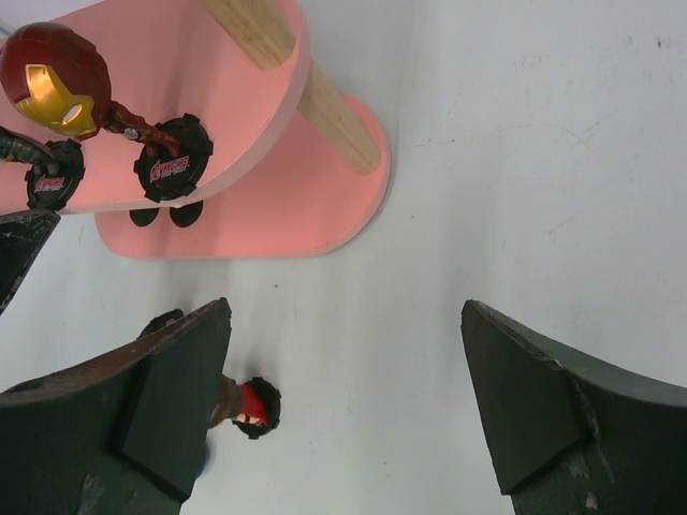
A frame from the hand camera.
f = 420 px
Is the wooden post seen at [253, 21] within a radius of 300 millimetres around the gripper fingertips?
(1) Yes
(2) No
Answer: 1
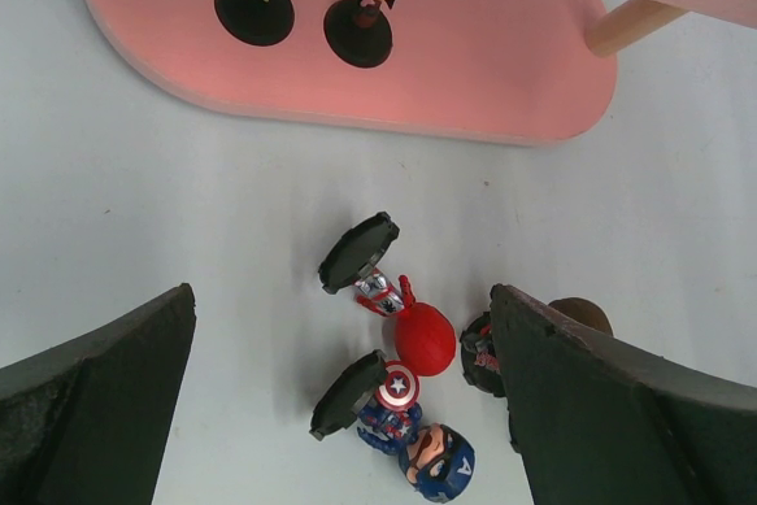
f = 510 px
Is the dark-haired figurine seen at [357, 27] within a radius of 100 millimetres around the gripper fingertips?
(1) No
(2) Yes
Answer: 1
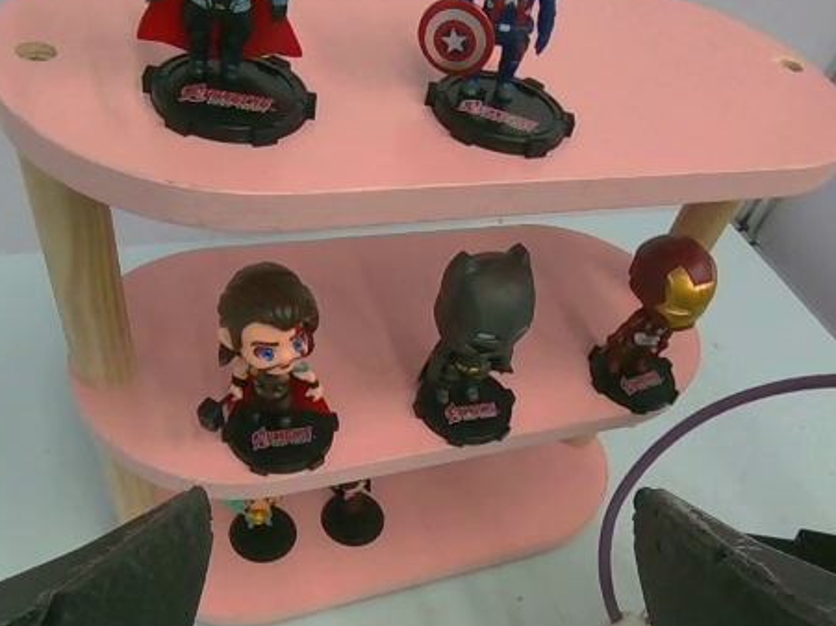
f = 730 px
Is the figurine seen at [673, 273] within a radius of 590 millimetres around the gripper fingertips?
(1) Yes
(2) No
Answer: 1
